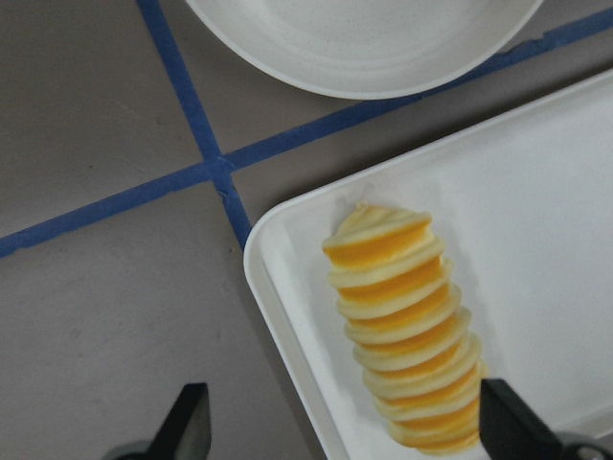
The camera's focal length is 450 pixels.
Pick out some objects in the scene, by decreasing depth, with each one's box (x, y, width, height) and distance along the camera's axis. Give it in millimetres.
- white rectangular tray: [244, 72, 369, 388]; 257 mm
- white round plate: [187, 0, 355, 99]; 226 mm
- yellow spiral bread: [323, 203, 162, 252]; 221 mm

